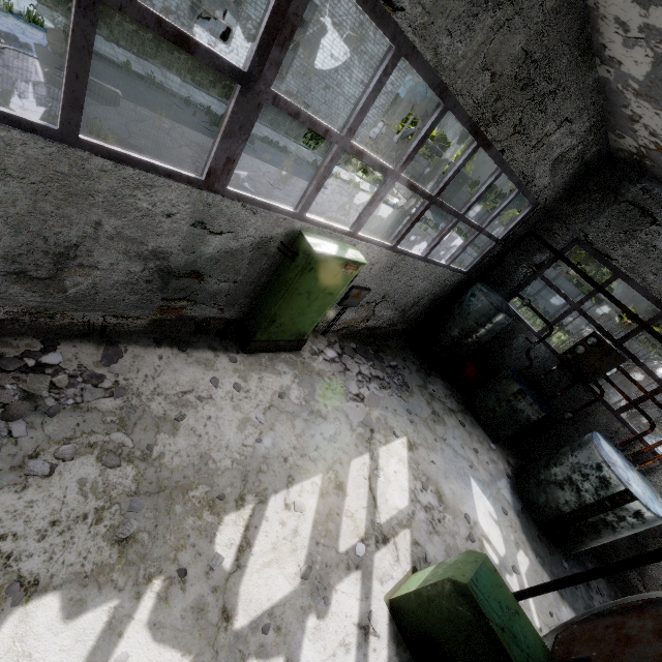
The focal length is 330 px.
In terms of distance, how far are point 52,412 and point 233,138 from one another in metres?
3.73

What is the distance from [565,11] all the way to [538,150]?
2518 mm

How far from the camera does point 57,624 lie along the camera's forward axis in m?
2.81

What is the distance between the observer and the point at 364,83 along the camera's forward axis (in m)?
28.3

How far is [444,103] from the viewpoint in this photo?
15.5 ft

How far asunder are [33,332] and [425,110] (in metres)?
61.9

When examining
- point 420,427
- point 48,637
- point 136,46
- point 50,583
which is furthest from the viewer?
point 136,46

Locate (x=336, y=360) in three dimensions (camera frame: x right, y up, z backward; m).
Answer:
(0.13, -0.69, -7.73)

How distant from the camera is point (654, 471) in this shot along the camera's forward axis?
7836 millimetres

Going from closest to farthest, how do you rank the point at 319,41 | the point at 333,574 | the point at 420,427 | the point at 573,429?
1. the point at 333,574
2. the point at 420,427
3. the point at 573,429
4. the point at 319,41

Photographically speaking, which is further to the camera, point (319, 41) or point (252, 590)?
point (319, 41)

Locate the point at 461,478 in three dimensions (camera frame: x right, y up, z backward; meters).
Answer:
(2.93, -3.30, -7.41)

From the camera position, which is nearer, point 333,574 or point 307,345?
point 333,574

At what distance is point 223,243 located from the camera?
4656mm

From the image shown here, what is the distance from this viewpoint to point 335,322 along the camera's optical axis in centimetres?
799

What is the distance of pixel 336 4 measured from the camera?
75.8 ft

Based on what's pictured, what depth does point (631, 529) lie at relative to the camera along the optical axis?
273 inches

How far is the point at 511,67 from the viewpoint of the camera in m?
4.75

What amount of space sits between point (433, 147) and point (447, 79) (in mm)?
32051

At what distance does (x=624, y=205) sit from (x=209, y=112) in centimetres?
1613

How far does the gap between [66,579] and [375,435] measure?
4.99m

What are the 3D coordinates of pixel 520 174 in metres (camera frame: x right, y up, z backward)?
(4.03, 3.33, -7.04)

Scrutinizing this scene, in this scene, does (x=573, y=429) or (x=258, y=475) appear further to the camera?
(x=573, y=429)
